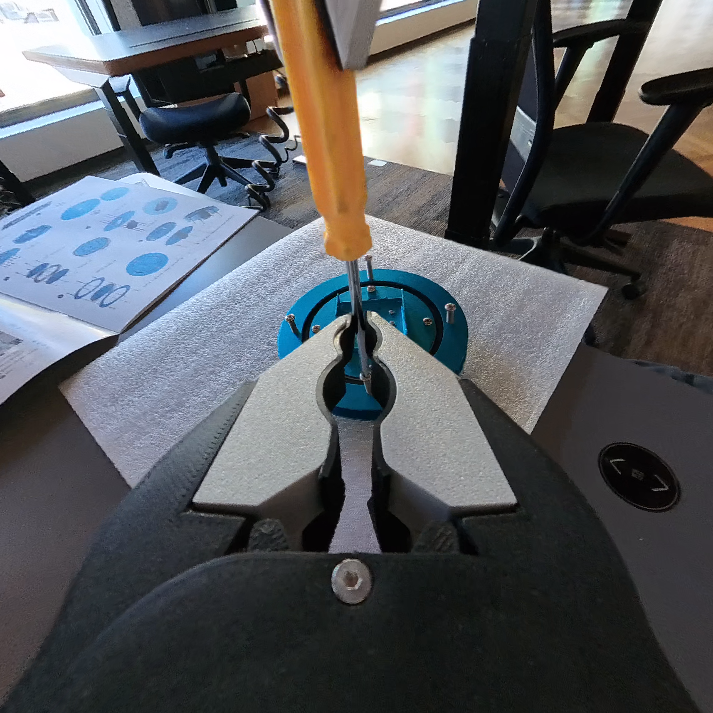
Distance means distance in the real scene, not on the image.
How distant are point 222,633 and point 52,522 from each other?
20.9cm

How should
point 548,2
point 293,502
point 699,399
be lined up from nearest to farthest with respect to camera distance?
1. point 293,502
2. point 699,399
3. point 548,2

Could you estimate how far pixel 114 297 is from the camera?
30.7 centimetres

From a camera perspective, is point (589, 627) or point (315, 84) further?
point (315, 84)

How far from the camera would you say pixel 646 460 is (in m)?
0.174

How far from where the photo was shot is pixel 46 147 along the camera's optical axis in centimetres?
229.7

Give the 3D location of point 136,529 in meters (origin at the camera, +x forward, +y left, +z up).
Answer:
(0.062, 0.040, -0.031)

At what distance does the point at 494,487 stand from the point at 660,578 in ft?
0.477

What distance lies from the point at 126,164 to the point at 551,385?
10.877 ft

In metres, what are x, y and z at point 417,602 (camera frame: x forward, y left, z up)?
(0.049, -0.009, -0.035)

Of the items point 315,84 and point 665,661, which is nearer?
point 665,661

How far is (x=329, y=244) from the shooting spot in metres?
0.109

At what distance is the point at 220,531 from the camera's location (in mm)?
62

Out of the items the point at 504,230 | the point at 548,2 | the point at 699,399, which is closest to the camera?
the point at 699,399

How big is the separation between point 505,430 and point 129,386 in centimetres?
25.2

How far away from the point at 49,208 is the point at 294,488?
55.3cm

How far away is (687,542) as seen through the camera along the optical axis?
0.151 metres

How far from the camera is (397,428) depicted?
8.1 centimetres

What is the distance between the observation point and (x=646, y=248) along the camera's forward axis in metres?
1.346

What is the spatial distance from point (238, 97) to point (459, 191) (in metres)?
1.646

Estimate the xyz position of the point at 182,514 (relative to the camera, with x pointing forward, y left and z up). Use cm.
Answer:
(6.4, 3.3, -3.0)

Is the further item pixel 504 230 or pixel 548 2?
pixel 504 230

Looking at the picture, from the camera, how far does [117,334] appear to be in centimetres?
28.1
